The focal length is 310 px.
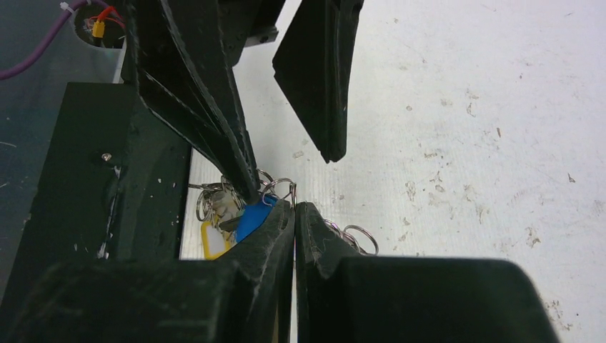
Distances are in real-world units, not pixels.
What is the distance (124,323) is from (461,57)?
0.46m

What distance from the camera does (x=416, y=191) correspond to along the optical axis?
0.32 metres

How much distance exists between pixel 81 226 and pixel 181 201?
88 millimetres

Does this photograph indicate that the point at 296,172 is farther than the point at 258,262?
Yes

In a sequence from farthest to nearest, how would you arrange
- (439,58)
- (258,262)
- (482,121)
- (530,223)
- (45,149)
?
(439,58) → (482,121) → (530,223) → (45,149) → (258,262)

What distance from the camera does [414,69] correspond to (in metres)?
0.39

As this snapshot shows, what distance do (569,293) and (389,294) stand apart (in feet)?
1.26

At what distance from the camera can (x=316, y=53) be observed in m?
0.16

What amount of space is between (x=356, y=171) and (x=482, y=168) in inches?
5.67

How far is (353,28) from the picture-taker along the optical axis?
154mm

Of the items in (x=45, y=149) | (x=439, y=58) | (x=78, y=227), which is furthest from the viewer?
(x=439, y=58)

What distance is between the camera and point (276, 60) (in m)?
0.19

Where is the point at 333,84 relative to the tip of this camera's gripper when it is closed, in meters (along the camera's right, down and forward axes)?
(0.020, -0.063, 0.010)

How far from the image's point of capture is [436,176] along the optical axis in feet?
1.09

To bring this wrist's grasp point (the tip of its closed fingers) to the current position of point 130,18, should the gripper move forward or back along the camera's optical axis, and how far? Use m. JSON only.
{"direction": "back", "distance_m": 0.031}

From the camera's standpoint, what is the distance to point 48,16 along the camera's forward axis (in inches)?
14.16

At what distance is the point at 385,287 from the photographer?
0.105ft

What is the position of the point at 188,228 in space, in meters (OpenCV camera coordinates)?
(-0.105, 0.054, 0.289)

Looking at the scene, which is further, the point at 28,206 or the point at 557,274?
the point at 557,274

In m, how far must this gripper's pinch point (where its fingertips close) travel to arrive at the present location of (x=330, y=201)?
0.17

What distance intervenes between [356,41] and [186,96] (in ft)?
1.01

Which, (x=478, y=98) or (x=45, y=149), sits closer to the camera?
(x=45, y=149)

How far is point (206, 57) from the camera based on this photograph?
0.11 meters

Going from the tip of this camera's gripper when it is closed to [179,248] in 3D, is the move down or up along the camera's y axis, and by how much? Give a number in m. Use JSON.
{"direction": "down", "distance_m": 0.053}

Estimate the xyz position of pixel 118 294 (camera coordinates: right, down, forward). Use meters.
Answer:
(-0.019, 0.013, 0.032)

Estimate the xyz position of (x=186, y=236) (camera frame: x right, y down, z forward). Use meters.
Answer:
(-0.106, 0.060, 0.286)

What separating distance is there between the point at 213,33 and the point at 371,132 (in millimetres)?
258
